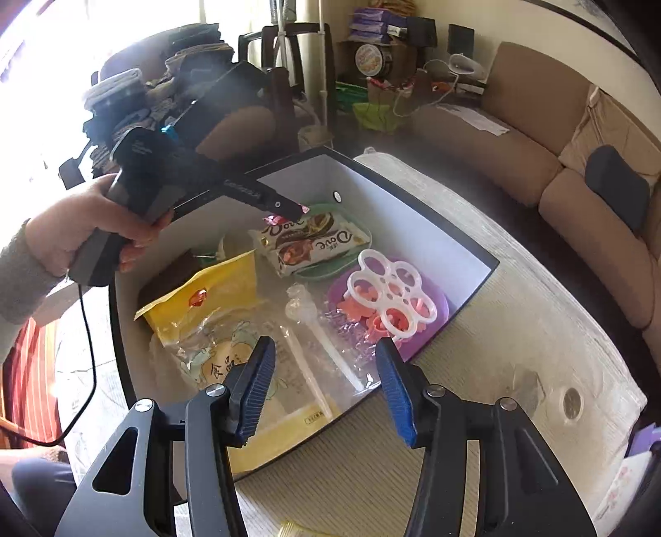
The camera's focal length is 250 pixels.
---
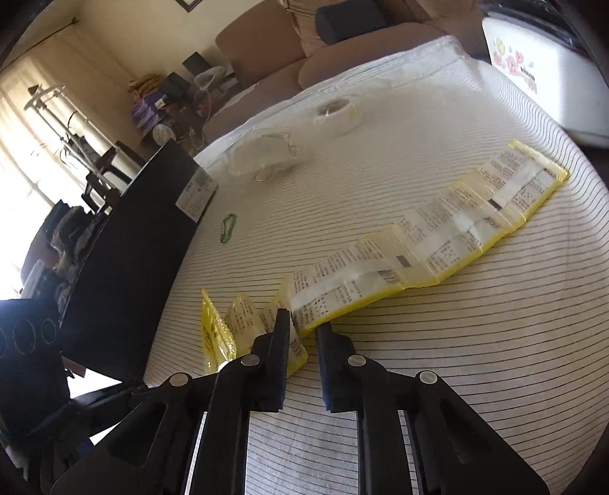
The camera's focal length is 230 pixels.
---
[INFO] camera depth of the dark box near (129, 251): 231 millimeters.
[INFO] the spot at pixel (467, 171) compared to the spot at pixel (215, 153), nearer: The spot at pixel (467, 171).
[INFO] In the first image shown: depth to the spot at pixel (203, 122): 124 millimeters.
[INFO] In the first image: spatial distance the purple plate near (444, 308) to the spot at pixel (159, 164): 291 millimeters.
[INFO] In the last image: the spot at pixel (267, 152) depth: 267 millimeters.
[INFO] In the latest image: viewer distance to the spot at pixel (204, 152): 555 millimeters.
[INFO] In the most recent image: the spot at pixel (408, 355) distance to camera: 104 millimeters.
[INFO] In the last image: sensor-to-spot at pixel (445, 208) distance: 132 millimeters.
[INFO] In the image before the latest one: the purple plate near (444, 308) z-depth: 262 millimeters.
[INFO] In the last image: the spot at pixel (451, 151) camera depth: 155 millimeters.
